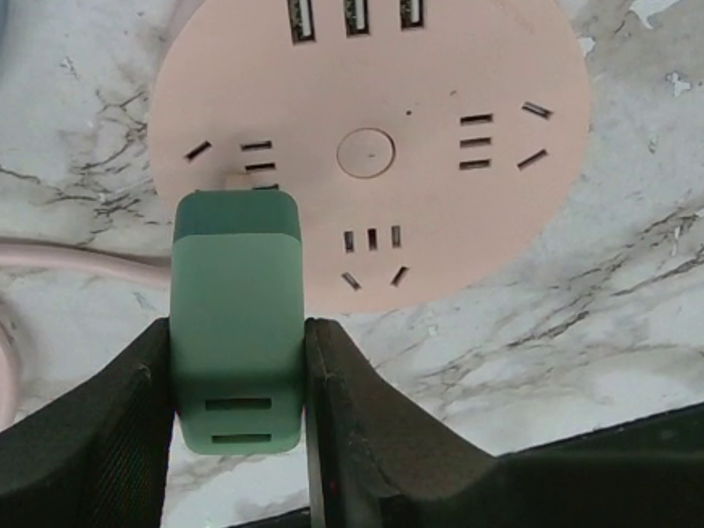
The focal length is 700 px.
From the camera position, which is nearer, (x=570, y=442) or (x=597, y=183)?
(x=597, y=183)

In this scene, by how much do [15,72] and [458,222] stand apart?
0.415ft

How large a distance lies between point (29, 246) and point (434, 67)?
13.7cm

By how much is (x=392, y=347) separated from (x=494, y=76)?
0.407 feet

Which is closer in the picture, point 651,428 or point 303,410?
point 303,410

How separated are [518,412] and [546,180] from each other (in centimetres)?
13.7

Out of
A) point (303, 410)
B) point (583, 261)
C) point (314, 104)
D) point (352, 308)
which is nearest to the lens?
point (303, 410)

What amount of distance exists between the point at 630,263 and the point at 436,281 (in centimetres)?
8.1

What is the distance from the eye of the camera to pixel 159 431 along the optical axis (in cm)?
12.7

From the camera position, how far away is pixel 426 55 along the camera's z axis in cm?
15.9

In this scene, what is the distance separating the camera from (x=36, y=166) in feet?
0.655

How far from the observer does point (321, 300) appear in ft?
0.670

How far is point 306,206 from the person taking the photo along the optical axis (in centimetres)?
18.3

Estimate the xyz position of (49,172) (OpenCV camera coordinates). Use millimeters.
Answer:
(-91, -27, 201)

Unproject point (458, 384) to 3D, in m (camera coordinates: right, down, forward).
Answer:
(0.041, 0.047, 0.279)

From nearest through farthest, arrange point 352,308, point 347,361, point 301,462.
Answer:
point 347,361 → point 352,308 → point 301,462

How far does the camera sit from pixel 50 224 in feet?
0.700

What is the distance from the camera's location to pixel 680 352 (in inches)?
10.92

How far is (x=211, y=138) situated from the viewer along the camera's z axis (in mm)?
167

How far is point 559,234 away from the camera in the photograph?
0.234m

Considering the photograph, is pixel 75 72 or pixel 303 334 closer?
pixel 303 334

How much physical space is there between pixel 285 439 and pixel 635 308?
6.46 inches

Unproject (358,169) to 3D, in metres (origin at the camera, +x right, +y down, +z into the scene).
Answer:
(0.001, -0.024, 0.177)
